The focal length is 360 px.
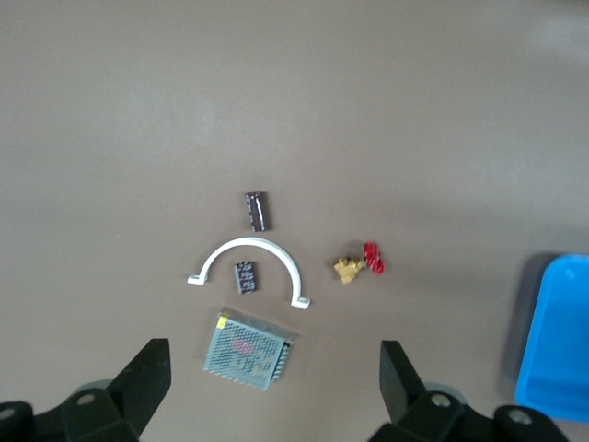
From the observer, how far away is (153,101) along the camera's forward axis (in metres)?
0.559

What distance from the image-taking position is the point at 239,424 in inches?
25.17

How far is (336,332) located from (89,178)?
48.4cm

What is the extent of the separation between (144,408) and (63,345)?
0.648m

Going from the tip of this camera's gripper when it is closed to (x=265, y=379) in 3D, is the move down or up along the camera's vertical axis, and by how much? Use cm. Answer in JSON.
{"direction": "down", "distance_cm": 19.5}

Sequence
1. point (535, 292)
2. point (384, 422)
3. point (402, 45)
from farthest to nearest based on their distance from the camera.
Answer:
point (384, 422), point (535, 292), point (402, 45)

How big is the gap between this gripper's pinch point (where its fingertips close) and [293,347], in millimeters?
468

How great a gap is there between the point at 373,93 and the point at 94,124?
44.4 centimetres

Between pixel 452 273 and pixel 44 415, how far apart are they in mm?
566

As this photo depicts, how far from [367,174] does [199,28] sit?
0.340 m

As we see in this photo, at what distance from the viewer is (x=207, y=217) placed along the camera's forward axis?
0.583 m

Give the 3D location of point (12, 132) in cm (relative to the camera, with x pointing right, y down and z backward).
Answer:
(-46.8, -15.2, -58.1)

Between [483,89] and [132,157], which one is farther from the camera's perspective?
[132,157]

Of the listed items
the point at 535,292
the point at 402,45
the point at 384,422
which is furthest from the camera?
the point at 384,422

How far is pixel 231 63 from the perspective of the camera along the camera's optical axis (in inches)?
21.33

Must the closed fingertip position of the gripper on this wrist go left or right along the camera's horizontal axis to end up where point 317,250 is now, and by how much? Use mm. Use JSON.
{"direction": "right", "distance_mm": 43}

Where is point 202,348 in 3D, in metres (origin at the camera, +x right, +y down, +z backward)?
(-0.167, 0.216, -0.621)

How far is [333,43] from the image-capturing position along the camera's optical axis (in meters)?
0.528

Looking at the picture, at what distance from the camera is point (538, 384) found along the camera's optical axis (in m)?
0.586

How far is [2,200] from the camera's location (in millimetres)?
601

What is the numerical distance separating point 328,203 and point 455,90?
251 millimetres

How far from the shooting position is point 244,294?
59.9 centimetres

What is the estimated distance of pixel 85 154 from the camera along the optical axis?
0.579 metres

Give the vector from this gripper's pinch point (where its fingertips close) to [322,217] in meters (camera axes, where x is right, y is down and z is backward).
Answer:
(0.050, -0.074, -0.406)

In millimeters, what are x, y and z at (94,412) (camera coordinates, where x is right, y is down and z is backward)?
(-56, 52, -98)

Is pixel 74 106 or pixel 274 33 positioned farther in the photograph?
pixel 74 106
